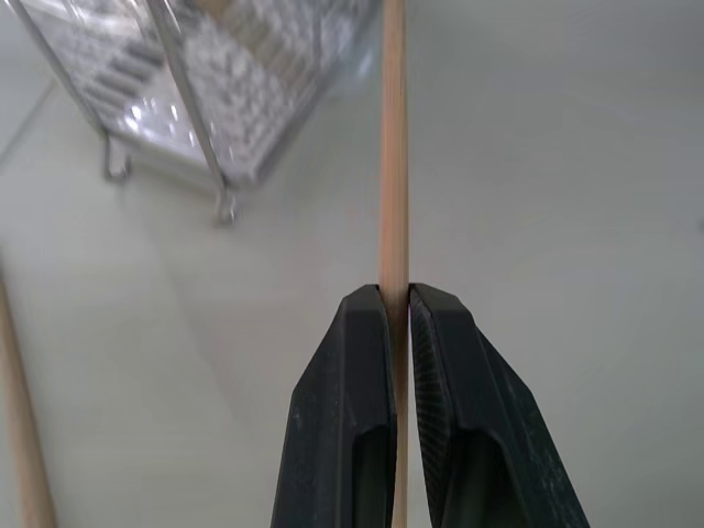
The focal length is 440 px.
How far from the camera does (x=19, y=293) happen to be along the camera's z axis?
0.559 ft

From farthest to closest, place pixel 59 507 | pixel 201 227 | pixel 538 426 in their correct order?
1. pixel 201 227
2. pixel 59 507
3. pixel 538 426

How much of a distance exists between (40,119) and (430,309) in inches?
8.36

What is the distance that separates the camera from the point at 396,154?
109mm

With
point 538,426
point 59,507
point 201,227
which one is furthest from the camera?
point 201,227

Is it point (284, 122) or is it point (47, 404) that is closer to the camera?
point (47, 404)

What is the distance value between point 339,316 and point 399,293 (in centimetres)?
2.3

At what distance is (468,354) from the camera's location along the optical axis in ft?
0.23

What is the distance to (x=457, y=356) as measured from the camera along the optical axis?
0.07 meters

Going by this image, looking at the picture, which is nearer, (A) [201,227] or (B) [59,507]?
(B) [59,507]

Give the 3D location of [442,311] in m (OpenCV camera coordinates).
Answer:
(0.016, 0.008, 0.078)

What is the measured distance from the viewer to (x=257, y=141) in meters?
0.19

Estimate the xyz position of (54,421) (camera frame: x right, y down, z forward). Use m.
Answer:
(-0.104, 0.055, 0.151)

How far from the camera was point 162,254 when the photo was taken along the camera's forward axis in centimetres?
17.9

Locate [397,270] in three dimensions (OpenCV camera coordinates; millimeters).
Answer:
(10, 1, 99)

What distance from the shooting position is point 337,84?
22.2 cm

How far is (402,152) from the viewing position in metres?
0.11

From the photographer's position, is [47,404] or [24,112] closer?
[47,404]

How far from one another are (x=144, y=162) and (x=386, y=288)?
147mm

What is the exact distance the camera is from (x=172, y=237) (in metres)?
0.18

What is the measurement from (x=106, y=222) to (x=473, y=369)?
0.17 metres

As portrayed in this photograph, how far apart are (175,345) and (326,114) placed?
0.416 ft

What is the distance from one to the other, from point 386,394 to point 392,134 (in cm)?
7.2
